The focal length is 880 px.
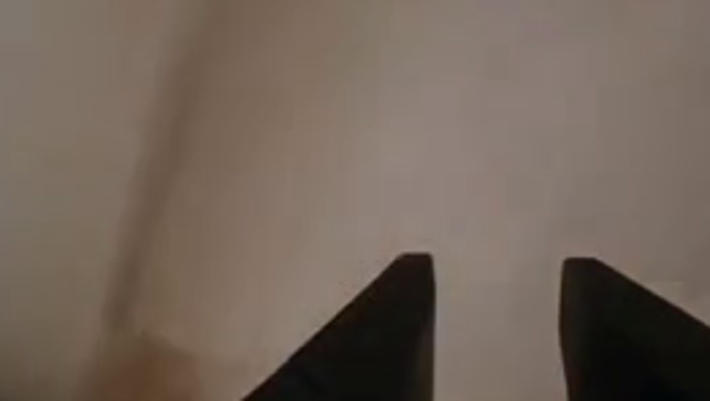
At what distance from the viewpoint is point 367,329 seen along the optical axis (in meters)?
0.083

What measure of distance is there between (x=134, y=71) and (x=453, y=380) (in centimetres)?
11.6

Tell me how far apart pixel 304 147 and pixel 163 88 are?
35mm

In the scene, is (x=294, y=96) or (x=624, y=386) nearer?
(x=624, y=386)

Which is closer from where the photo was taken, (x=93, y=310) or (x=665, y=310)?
(x=665, y=310)

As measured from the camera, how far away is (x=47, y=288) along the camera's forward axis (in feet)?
0.802

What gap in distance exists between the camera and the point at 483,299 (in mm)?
224

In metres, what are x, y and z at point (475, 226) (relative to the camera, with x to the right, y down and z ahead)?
(0.030, 0.006, 0.214)

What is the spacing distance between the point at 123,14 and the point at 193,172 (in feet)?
0.136

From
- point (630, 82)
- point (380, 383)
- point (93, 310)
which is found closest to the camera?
point (380, 383)

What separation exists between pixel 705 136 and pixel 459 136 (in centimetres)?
5.6

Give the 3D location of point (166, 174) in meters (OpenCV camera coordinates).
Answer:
(-0.045, -0.007, 0.219)

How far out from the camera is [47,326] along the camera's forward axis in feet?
0.825

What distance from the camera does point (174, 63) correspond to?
0.203 metres

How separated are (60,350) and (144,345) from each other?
2.5 cm

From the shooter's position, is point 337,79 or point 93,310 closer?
point 337,79

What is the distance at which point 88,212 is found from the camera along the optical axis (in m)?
0.229

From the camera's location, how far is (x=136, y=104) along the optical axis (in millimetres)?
210

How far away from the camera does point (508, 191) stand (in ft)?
0.679

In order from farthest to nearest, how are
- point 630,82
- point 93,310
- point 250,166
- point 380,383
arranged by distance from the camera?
point 93,310 → point 250,166 → point 630,82 → point 380,383

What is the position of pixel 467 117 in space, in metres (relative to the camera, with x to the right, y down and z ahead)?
(0.026, -0.019, 0.198)

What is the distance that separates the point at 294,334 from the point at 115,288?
1.93 inches

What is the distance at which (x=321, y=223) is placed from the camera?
0.721 ft
